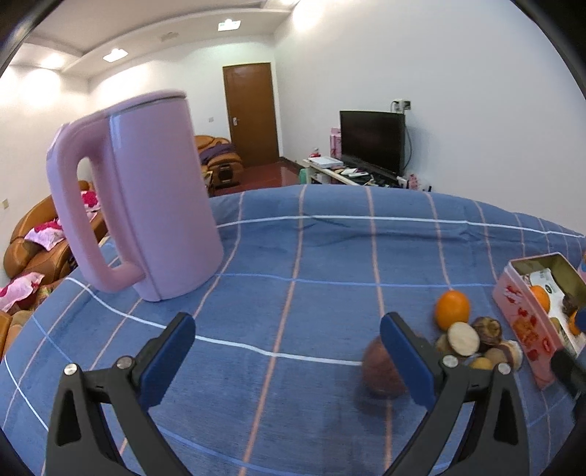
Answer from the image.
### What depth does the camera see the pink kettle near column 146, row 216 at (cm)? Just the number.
17.8

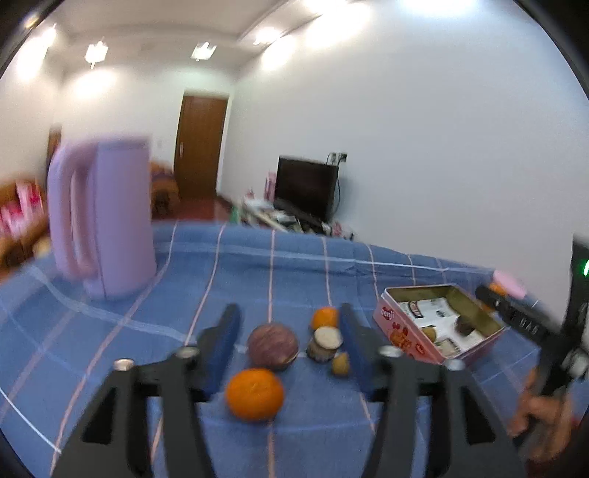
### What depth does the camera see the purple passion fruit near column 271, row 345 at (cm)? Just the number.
19.0

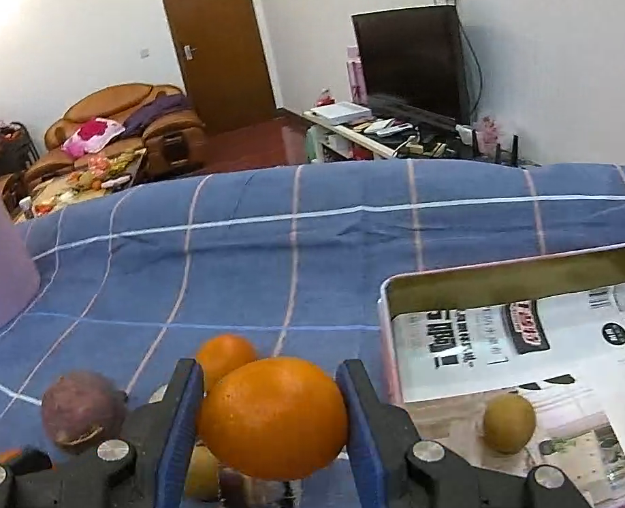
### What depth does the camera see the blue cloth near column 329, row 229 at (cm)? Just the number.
30.1

